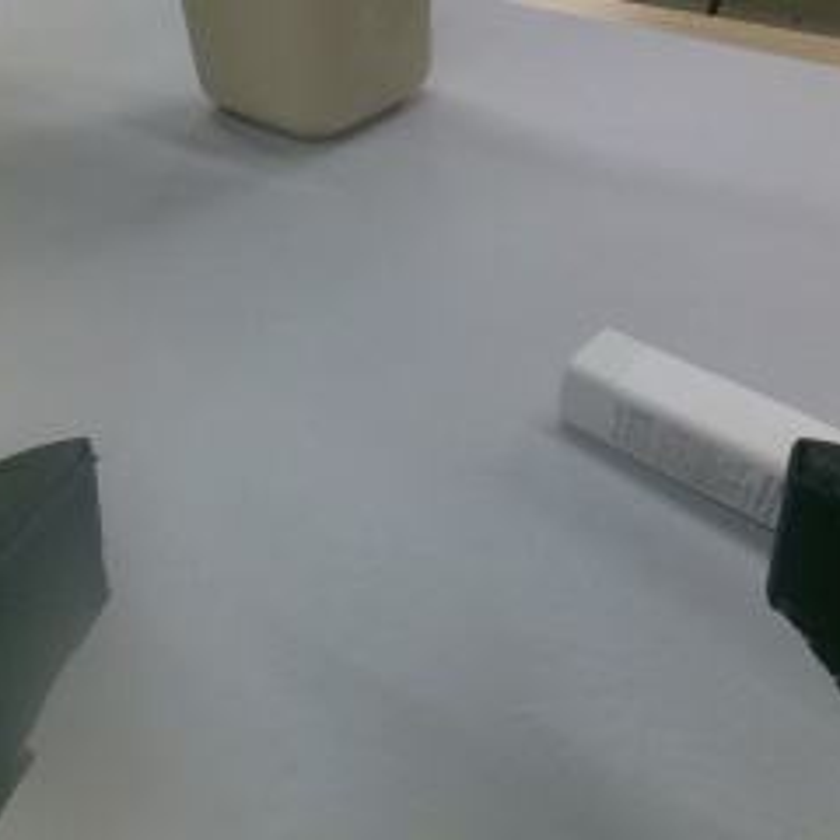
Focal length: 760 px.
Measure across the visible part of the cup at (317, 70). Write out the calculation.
Real size: about 9.4 cm
Opposite edges: (197, 70), (428, 70)
Apparent size = 428 - 197 = 231 px
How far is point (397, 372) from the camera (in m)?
0.206
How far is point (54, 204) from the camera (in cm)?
27.8
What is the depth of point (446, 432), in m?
0.190
